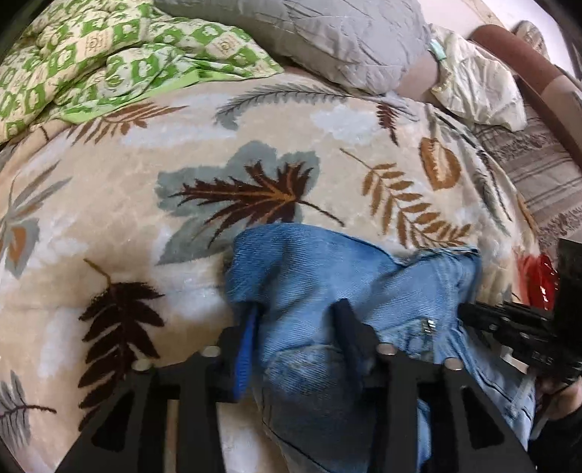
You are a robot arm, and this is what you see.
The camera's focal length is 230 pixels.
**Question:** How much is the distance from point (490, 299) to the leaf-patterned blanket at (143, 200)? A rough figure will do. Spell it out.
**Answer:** thirty-five centimetres

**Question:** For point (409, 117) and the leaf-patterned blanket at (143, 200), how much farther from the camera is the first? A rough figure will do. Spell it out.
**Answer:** twenty-one centimetres

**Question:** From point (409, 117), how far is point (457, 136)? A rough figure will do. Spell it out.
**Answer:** nineteen centimetres

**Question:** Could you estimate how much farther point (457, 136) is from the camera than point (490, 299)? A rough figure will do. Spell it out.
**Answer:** twenty-four centimetres

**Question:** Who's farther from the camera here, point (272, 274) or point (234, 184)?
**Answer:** point (234, 184)

